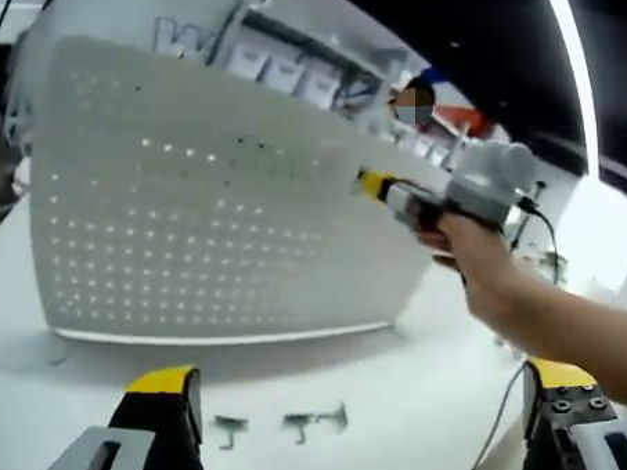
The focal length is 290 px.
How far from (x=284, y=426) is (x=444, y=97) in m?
4.414

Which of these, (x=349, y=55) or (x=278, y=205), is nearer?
(x=278, y=205)

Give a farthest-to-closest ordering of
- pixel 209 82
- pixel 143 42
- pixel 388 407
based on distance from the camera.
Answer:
pixel 143 42, pixel 388 407, pixel 209 82

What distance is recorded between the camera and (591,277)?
3.309 m

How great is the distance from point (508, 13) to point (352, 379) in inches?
118.71

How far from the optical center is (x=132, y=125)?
0.243 m

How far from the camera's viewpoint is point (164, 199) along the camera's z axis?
11.76 inches

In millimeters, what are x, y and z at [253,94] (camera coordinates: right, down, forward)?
(-69, -150, 289)

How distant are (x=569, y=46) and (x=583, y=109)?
1.130 m

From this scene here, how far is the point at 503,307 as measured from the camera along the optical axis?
0.196 m

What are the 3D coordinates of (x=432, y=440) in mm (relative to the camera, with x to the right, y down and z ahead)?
(176, 334, 360)

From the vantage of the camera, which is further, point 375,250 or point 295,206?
point 375,250

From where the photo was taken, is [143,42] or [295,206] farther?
[143,42]

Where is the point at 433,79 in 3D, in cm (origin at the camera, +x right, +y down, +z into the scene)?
(162.6, -221.6, 348.5)

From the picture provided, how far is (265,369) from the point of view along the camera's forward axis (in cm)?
42.1

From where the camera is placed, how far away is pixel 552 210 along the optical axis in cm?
394.0

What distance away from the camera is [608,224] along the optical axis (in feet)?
10.296

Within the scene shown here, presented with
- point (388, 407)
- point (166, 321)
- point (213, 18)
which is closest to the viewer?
point (166, 321)

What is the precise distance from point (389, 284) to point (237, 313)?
1.026ft

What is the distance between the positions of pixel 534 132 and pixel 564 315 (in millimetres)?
5282

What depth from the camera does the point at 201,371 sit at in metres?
0.370

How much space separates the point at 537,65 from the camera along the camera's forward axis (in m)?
2.132

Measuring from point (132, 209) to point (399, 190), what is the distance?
29.1 centimetres
